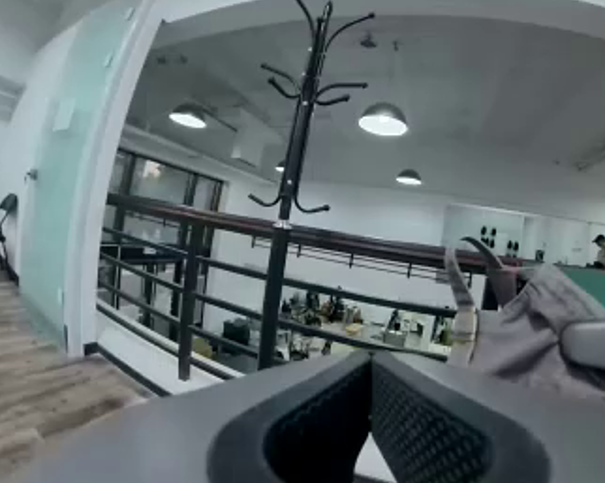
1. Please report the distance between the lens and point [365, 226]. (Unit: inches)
About 246.1 in.
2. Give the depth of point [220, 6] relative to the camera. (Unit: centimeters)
That's 136.0 cm.
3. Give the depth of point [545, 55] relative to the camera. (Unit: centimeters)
About 202.9 cm.
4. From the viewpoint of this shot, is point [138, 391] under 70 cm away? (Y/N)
N
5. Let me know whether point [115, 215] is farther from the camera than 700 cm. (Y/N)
N
